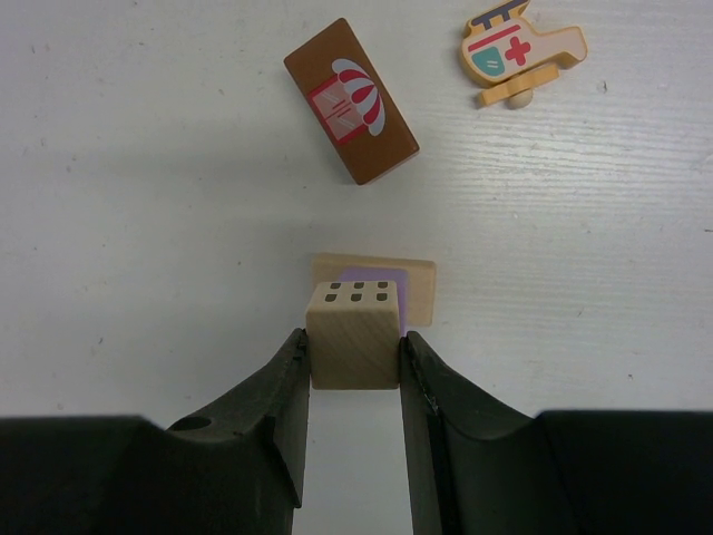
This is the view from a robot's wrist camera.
Identify whichever of point (322, 363) and point (478, 217) lies farther from the camera.
point (478, 217)
Identify whichever of point (654, 169) and point (132, 313) lies farther from the camera.
point (132, 313)
What is the true 3D distance from point (654, 169) to point (547, 229) in centimeters?
~5.1 cm
From the camera's point of view, is point (547, 229) more than 10 cm away? (yes/no)
yes
Estimate the camera's range to point (526, 308). In centimeters, please.
~21.1 cm
Quick one: depth of point (535, 112) in centimeters?
~19.1 cm
From point (535, 112), how far is point (526, 308) in centimeters?
~9.0 cm
